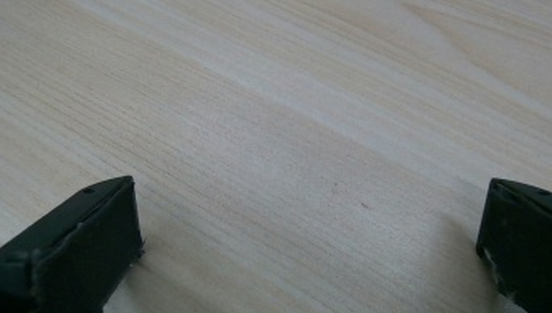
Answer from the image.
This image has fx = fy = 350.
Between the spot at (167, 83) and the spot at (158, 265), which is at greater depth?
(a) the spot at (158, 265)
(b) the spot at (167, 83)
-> (b) the spot at (167, 83)
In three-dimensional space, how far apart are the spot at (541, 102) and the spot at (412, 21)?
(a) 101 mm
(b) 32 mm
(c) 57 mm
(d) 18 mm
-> (c) 57 mm
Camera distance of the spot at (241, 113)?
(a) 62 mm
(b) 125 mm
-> (b) 125 mm
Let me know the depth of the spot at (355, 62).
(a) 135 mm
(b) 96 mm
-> (a) 135 mm
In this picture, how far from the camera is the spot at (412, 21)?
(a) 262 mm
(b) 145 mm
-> (b) 145 mm
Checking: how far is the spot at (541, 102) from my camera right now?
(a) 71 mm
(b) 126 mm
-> (b) 126 mm
